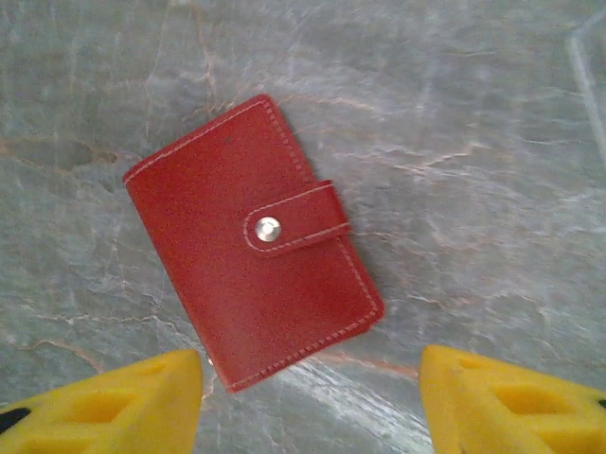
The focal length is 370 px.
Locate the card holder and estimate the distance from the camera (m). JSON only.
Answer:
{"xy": [254, 237], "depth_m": 0.145}

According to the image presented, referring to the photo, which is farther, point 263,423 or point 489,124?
point 263,423

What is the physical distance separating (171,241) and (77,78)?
101mm

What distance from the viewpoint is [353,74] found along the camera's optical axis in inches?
6.02

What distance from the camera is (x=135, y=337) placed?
0.596 feet

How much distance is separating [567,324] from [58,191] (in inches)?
9.36

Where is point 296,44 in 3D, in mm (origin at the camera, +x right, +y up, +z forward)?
(-4, 76, 157)

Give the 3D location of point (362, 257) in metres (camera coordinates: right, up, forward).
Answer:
(0.023, -0.014, 0.157)

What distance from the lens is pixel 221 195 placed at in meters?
0.150

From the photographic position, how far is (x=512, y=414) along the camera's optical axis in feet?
0.199

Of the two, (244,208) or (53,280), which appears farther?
(53,280)

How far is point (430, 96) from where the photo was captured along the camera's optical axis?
0.147m

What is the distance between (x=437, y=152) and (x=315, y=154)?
50 mm

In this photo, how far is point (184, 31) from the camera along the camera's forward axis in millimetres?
167

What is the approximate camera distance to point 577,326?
142mm

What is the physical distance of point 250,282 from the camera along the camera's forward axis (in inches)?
5.84

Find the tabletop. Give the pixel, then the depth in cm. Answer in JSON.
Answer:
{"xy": [473, 142], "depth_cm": 14.5}

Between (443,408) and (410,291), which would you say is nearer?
(443,408)

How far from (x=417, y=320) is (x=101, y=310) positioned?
6.00 inches
